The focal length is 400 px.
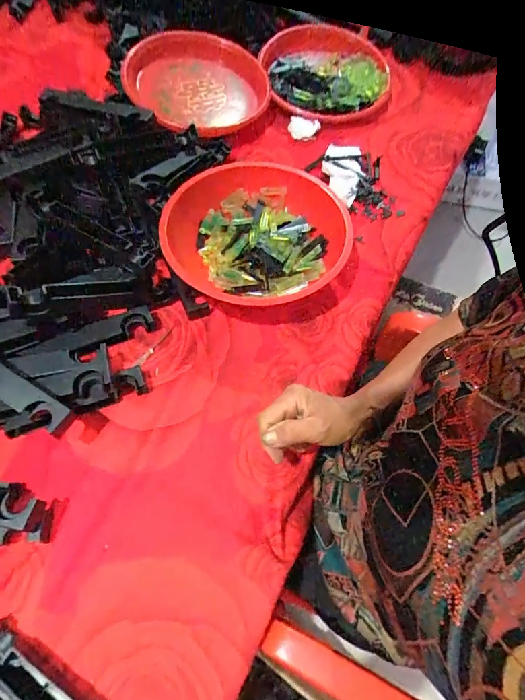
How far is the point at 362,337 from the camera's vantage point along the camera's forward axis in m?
0.545

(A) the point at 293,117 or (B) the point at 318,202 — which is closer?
(B) the point at 318,202

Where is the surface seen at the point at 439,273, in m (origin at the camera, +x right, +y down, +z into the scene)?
(0.575, -0.248, 1.301)

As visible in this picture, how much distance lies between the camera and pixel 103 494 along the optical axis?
1.424ft

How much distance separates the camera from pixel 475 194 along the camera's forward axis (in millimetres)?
1314

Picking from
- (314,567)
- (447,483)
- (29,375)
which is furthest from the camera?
(314,567)

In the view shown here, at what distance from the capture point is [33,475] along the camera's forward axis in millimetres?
442

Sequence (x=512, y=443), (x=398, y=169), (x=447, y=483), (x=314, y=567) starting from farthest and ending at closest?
1. (x=398, y=169)
2. (x=314, y=567)
3. (x=447, y=483)
4. (x=512, y=443)

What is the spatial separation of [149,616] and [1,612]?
138 mm

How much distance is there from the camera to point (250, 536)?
0.420m

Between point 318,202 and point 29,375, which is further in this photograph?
point 318,202

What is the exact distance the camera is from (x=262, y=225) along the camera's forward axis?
1.933ft

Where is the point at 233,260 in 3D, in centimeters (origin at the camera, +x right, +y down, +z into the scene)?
(-4.2, -12.8, 57.4)

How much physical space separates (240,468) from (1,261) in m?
0.460

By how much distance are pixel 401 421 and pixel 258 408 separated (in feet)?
0.658

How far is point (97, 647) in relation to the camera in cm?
36.9

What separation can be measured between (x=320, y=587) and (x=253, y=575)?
162mm

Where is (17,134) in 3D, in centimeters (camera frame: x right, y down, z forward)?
(-48.0, -42.2, 78.6)

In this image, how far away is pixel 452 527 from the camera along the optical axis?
246 mm

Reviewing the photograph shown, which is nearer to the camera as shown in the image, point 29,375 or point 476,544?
point 476,544

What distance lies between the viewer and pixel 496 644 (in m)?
0.196

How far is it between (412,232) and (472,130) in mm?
310

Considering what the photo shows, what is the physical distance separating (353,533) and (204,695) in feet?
0.637
